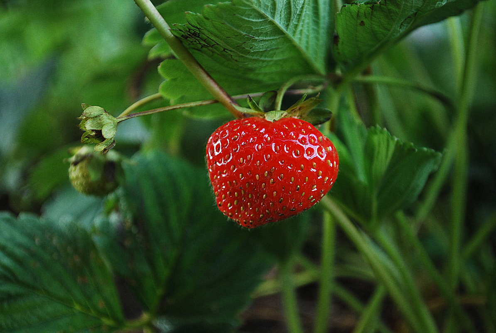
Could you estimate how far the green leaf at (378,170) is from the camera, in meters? 0.165 m
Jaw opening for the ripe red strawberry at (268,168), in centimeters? 2.9 cm
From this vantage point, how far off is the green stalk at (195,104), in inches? 5.6 in
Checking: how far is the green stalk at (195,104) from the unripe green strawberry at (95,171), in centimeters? 4.8 cm
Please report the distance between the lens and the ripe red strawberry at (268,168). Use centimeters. 13.7 cm
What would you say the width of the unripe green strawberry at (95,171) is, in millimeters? 15 mm
